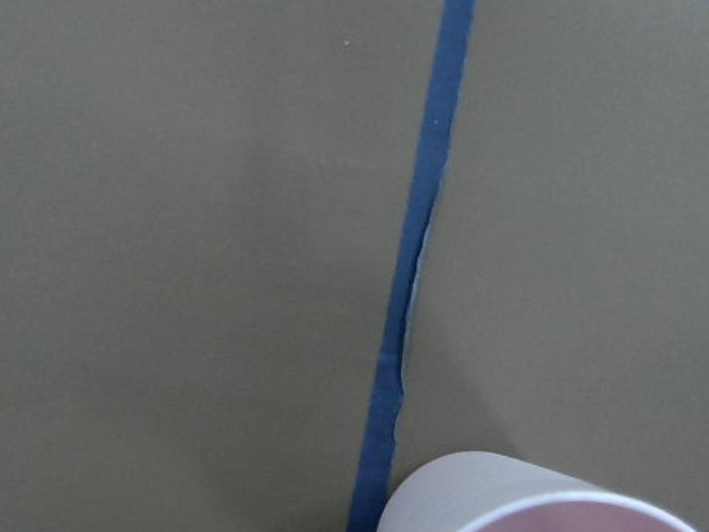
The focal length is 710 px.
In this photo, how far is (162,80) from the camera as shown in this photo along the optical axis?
212 mm

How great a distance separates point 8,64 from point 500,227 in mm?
156

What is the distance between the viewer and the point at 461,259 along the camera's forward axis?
217 mm

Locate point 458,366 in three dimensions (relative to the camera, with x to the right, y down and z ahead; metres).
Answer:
(0.031, 0.030, 0.215)

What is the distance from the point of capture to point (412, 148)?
0.22 metres

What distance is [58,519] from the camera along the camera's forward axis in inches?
8.07

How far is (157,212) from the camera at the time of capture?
0.21 metres

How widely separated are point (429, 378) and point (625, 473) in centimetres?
6.7

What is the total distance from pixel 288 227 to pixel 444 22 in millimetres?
81

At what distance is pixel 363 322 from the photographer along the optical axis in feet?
0.70

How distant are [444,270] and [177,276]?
0.08 meters

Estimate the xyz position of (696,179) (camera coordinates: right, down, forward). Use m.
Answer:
(0.108, -0.028, 0.223)

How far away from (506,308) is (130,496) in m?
0.12

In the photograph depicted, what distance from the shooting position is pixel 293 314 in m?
0.21

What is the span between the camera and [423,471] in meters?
0.21

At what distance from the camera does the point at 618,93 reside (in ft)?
0.73

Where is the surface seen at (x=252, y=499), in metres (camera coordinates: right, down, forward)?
(-0.030, 0.068, 0.209)

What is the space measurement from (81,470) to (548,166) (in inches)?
6.52
